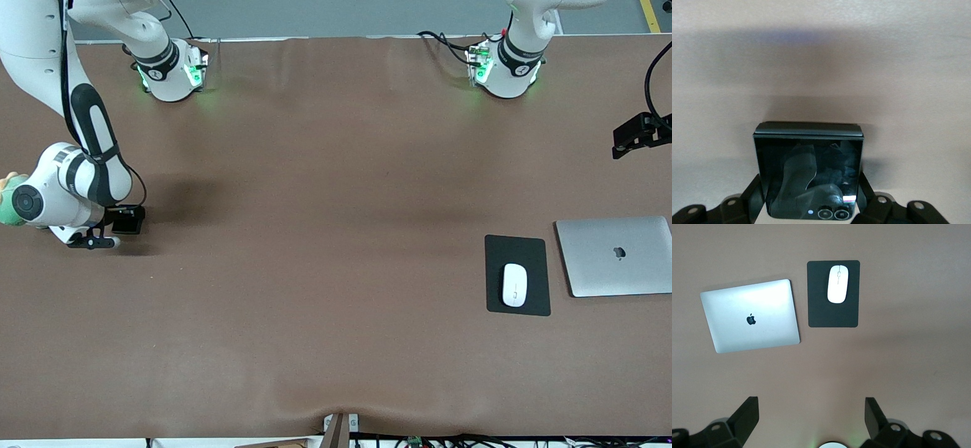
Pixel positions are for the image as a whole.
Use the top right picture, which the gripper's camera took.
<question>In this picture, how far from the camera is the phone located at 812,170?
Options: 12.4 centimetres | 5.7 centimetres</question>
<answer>12.4 centimetres</answer>
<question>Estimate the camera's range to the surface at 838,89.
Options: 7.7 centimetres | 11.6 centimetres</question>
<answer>11.6 centimetres</answer>
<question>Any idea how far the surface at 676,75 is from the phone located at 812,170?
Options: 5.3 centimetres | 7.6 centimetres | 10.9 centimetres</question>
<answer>10.9 centimetres</answer>
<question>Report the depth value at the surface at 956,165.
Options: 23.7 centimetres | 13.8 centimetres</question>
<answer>13.8 centimetres</answer>
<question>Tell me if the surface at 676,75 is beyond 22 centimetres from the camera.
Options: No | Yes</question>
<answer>No</answer>
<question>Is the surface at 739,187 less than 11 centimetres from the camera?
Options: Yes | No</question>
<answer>No</answer>
